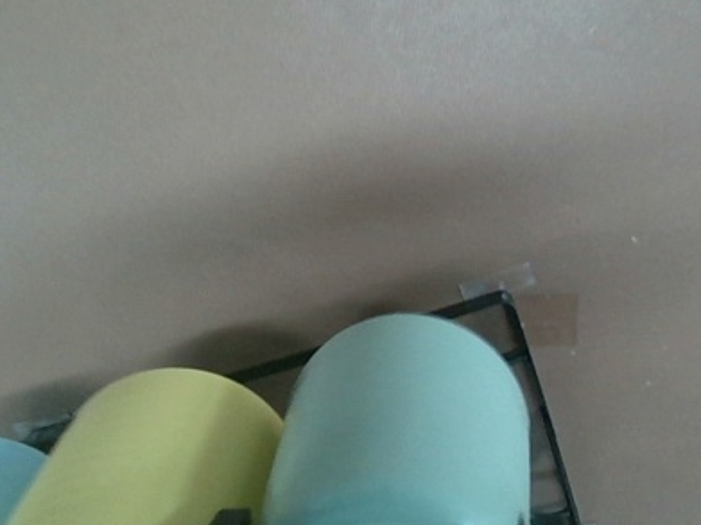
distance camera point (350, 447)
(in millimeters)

143 mm

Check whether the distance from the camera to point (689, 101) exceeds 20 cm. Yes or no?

Yes

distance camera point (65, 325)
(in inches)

12.0 in

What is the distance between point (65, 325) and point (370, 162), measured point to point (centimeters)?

14.6 cm

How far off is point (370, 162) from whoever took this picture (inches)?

10.8 in

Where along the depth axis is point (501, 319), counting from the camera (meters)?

0.282 m

